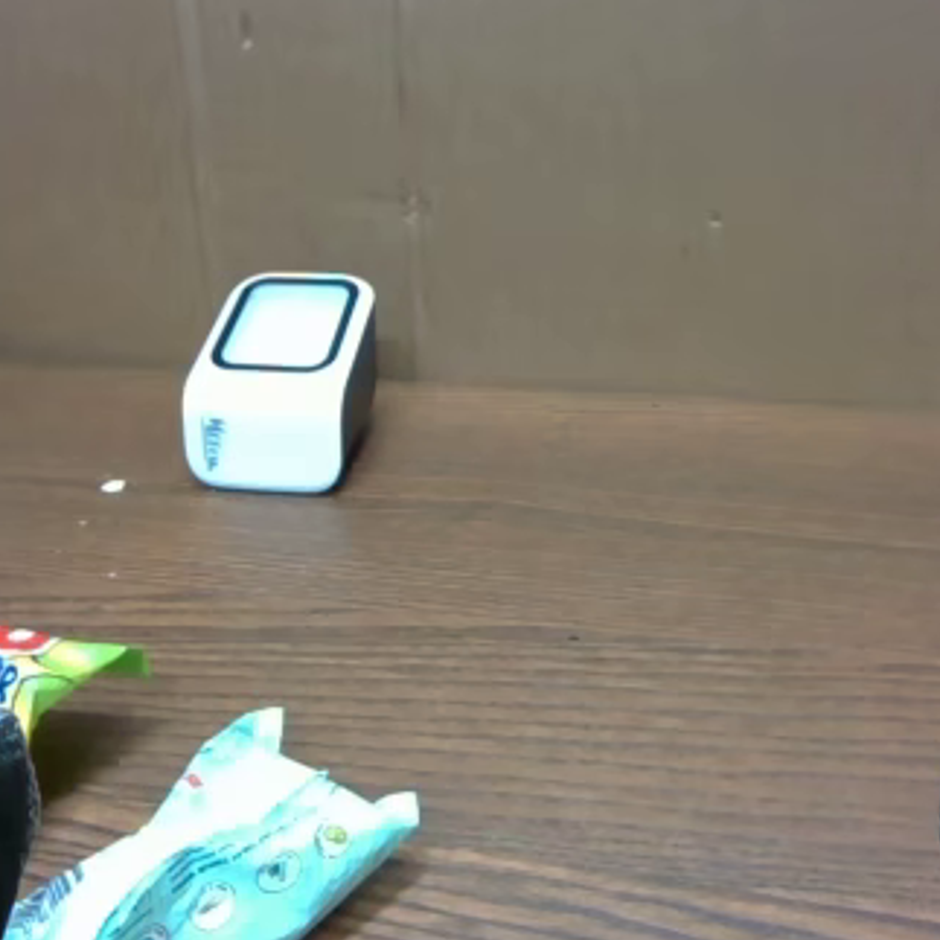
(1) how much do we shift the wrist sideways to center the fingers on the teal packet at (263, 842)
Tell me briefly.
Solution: Looks like 6 cm to the left.
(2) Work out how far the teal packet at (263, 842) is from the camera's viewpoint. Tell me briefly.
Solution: It's 26 cm away.
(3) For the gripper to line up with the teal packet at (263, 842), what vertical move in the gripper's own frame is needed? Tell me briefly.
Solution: Target offset 14 cm down.
